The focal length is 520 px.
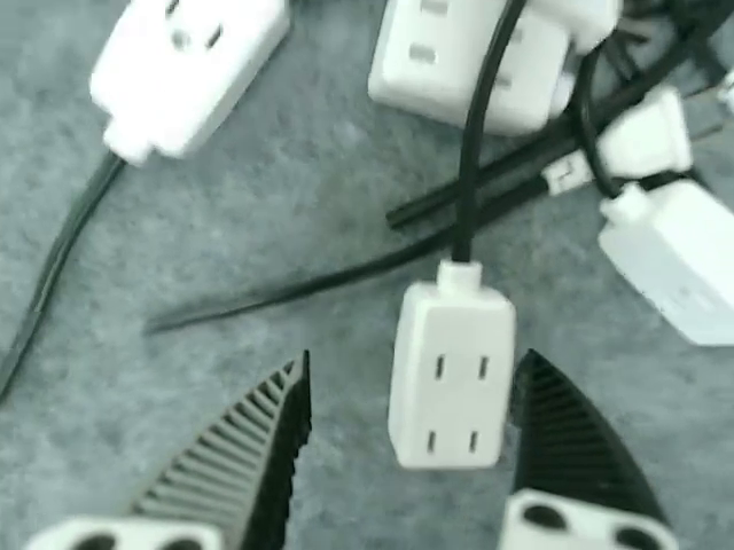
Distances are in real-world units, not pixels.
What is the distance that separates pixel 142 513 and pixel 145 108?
81 mm

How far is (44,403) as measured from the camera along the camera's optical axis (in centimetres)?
13.9

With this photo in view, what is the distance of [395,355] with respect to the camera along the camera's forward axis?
13.2 centimetres

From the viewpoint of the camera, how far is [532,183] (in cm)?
12.9

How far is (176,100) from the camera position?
11.3 centimetres

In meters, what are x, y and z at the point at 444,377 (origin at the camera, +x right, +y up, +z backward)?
(0.020, -0.024, -0.119)

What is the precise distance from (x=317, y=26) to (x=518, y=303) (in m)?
0.086

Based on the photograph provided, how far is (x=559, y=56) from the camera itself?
0.117m

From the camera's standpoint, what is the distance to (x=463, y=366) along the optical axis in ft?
0.388

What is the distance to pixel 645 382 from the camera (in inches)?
5.83

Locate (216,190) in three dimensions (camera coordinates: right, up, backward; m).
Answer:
(-0.034, 0.020, -0.128)

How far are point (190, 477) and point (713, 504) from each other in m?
0.163

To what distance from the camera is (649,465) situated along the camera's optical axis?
0.155 m

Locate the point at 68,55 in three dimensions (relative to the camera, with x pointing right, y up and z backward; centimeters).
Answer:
(-6.6, 4.9, -11.9)

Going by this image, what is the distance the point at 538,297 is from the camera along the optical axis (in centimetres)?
14.0

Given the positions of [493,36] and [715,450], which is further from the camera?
[715,450]

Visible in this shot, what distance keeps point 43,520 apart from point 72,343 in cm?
5.7

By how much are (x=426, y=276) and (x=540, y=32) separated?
62 mm

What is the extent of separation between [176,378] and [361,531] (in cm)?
7.2
